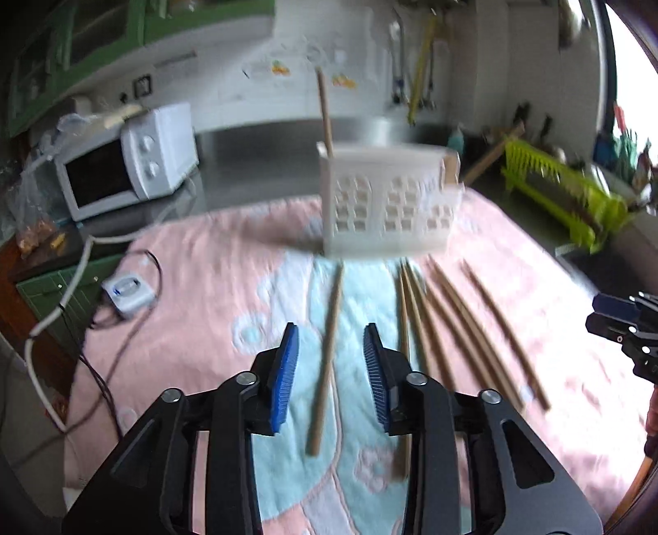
What distance is the white toaster oven at [127, 164] from the camera at? No need to be exact.
Answer:
It's 46 centimetres away.
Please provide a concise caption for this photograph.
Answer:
A robotic gripper faces several wooden sticks and a white perforated basket on a cloth-covered table in a kitchen.
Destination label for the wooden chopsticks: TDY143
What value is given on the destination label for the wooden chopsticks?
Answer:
The destination label for the wooden chopsticks reads TDY143.
Calculate the distance from the white perforated utensil holder at [386, 201] to the white toaster oven at [127, 164]. No need to be exact.
Answer:
~65 centimetres
How far is the surface at [467, 233] from where the picture was taken? No need to be exact.
Answer:
The depth is 41 centimetres.
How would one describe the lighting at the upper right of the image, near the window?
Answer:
Very bright and overexposed
how far between the surface at [467, 233] and the single chopstick at [327, 370]
No need to be exact.
Answer:
roughly 35 centimetres
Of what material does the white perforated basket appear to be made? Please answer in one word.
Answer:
Plastic
